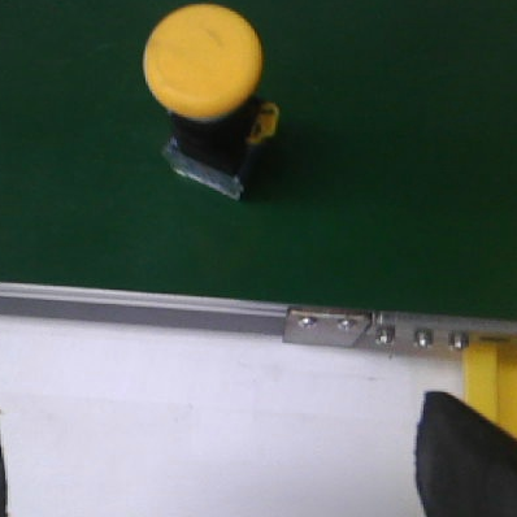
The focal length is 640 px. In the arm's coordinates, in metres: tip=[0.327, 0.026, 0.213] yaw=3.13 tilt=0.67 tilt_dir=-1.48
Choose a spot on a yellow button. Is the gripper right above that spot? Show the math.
Yellow button: at (201, 60)
Going straight down, the gripper lands at: (256, 466)
Offset right in the picture ≈ -0.007 m
Offset up in the picture ≈ 0.119 m
Picture right, in the arm's axes = (cos(yaw), sin(yaw)) = (cos(3.13), sin(3.13)) = (-1.000, 0.012)
Picture up, in the arm's axes = (-sin(yaw), cos(yaw)) = (-0.012, -1.000)
Move = offset right · picture right + offset up · picture up = -0.007 · (-1.000, 0.012) + 0.119 · (-0.012, -1.000) = (0.006, -0.119) m
New position = tip + move = (0.327, 0.026) + (0.006, -0.119) = (0.333, -0.093) m
Length of the move = √(0.006² + (-0.119)²) = 0.119 m
Lined up (within 0.02 m)? 0.119 ≥ 0.02, so no
